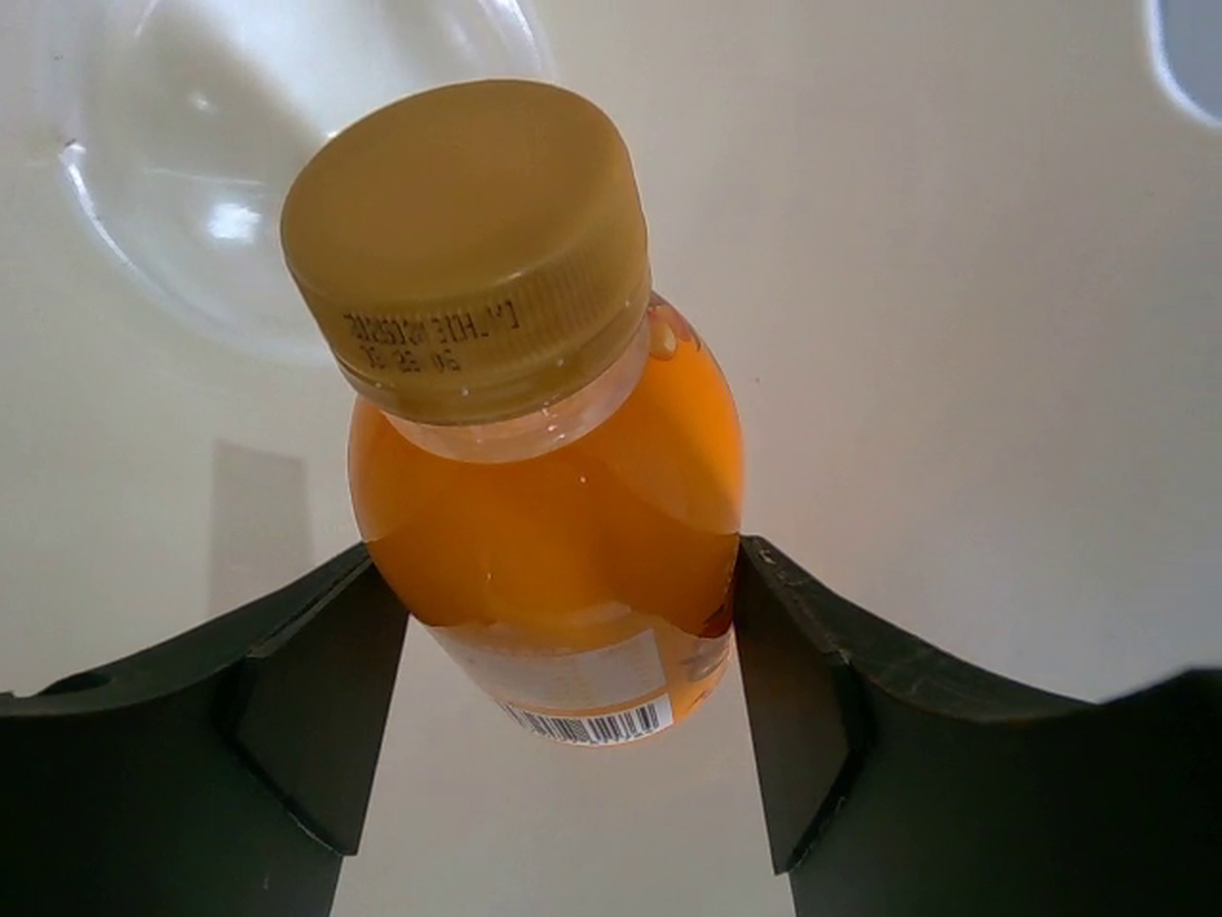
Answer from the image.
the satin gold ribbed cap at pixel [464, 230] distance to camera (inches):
3.1
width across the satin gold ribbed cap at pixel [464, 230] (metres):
0.038
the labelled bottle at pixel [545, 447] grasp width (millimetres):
60
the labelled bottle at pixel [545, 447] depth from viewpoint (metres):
0.099
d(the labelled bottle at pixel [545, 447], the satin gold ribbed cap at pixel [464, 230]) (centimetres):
3.1
